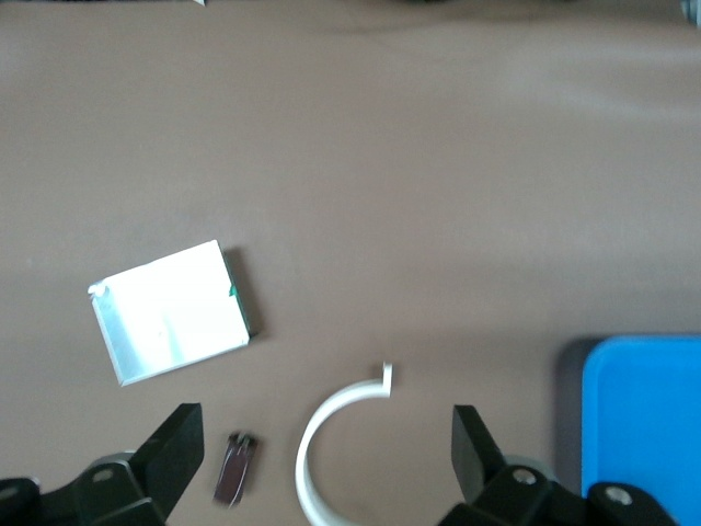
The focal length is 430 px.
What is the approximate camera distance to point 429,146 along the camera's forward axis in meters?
0.422

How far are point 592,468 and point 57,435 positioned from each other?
53.1cm

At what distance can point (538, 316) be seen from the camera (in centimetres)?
42.0

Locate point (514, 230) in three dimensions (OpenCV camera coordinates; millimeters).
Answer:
(159, -37, 420)

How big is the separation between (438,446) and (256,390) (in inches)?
7.56

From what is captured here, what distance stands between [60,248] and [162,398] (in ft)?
0.615

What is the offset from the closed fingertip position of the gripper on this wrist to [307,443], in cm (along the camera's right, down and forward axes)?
(-3.4, 10.6, 24.1)

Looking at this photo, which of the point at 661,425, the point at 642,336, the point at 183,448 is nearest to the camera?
the point at 183,448

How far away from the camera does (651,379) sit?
1.360 feet

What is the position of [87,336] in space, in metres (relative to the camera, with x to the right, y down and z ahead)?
(-0.276, 0.072, 0.435)

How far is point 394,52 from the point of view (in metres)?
0.422

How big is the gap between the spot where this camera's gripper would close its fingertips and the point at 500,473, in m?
0.075

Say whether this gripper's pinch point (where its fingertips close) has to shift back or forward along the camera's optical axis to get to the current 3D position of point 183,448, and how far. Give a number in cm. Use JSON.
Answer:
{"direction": "back", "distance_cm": 2.9}

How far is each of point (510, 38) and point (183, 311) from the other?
414mm

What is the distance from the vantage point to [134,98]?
431 millimetres

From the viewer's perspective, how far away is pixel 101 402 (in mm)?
436

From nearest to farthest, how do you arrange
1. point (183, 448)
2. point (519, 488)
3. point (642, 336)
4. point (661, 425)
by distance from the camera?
point (519, 488) < point (183, 448) < point (642, 336) < point (661, 425)

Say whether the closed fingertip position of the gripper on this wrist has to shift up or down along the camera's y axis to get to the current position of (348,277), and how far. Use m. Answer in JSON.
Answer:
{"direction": "up", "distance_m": 0.052}

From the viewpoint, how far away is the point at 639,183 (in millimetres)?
415

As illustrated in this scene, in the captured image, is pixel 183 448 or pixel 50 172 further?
pixel 50 172

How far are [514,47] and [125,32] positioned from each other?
1.293ft

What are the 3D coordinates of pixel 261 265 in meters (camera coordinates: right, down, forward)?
(-0.094, -0.002, 0.429)

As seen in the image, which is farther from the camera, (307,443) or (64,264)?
(64,264)

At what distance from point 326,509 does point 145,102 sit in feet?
1.487

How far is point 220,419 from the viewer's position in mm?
432

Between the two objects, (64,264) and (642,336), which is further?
(64,264)

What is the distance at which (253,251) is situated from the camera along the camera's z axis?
0.429m
